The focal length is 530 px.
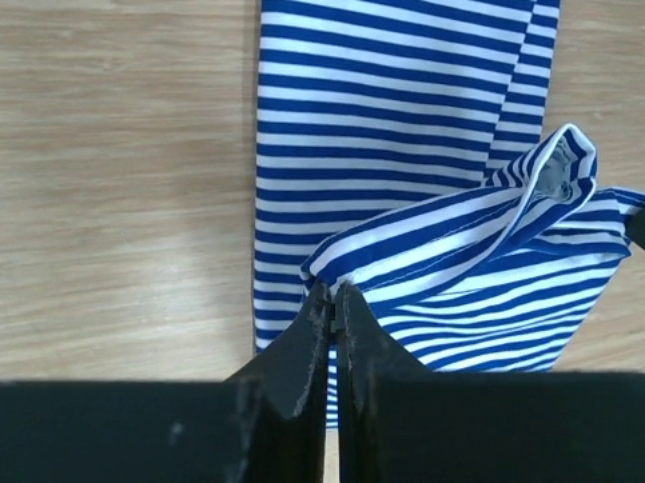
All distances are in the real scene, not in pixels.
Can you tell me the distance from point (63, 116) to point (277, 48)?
8.8cm

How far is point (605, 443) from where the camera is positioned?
0.03 meters

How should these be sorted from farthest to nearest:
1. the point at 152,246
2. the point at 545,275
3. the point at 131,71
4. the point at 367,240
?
the point at 152,246
the point at 131,71
the point at 545,275
the point at 367,240

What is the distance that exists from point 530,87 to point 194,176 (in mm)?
173

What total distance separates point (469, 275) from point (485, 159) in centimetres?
11.4

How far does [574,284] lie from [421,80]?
11.3cm

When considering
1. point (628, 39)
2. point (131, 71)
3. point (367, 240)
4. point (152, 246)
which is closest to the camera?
point (367, 240)

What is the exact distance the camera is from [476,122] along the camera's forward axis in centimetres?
25.3

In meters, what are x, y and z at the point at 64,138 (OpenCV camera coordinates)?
(-0.102, -0.041, 0.210)

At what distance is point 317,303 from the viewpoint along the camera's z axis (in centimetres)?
12.2

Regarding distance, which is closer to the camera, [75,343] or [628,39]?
[75,343]

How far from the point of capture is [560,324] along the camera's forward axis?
8.32 inches

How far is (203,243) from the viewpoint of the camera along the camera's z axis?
0.24 m

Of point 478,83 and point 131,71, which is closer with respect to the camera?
point 131,71

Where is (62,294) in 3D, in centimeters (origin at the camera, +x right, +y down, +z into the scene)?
(-10.9, 2.2, 22.5)

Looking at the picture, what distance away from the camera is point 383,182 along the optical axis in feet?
0.81

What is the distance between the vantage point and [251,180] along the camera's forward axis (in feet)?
0.78

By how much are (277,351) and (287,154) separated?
0.482 ft

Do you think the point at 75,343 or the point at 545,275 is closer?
the point at 545,275

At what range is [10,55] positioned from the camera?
0.646ft

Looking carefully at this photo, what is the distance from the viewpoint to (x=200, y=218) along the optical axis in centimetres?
23.6

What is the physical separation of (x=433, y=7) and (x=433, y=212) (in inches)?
4.72

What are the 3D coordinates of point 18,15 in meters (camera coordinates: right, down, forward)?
(-0.112, -0.083, 0.194)
